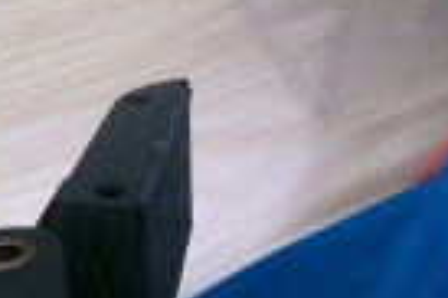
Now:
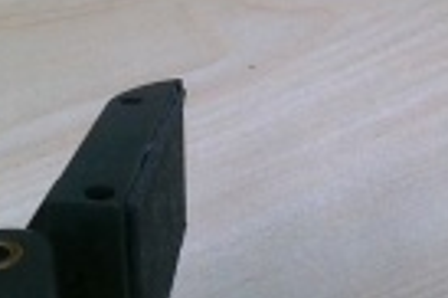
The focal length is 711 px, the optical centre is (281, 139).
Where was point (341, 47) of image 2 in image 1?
out of view
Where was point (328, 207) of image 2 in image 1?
out of view
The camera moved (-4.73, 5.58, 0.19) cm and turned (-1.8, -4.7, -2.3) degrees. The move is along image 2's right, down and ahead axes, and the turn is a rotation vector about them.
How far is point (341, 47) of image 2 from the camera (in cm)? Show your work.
In image 1: out of view, so can't triangulate
Depth by eye ≈ 18.0 cm
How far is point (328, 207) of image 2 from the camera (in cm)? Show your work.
In image 1: out of view, so can't triangulate
Depth by eye ≈ 15.5 cm
